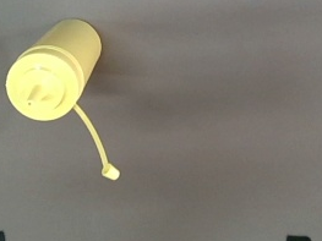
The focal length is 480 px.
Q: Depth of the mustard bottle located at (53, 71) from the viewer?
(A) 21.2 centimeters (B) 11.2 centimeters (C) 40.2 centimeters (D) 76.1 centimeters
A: C
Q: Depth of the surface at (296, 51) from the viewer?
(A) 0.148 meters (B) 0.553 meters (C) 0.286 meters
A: B
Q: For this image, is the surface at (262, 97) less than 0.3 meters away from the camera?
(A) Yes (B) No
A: B
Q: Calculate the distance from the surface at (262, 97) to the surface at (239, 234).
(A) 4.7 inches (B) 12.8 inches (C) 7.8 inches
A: C
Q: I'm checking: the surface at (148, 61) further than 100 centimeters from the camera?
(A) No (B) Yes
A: A
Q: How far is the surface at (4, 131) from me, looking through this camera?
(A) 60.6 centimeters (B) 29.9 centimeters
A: A
